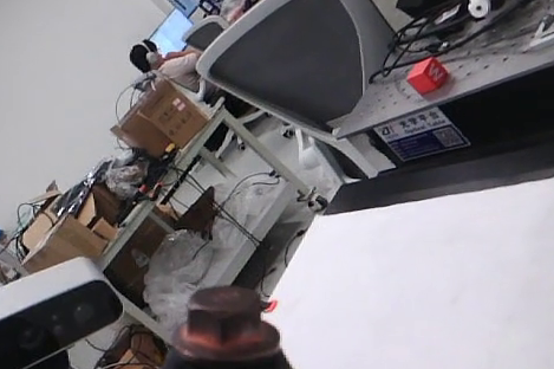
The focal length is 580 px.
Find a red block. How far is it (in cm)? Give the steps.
Location: (430, 75)
Opposite edges: (416, 64), (438, 87)
Span in the image = √((438 - 416)² + (87 - 64)²) = 32 px
Actual span ≈ 4.1 cm
Depth = focal length · actual span / span in the image = 580 · 4.1 / 32 = 74.3 cm
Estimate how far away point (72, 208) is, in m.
2.197
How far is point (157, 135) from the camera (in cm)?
232.3
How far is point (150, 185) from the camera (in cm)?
223.4
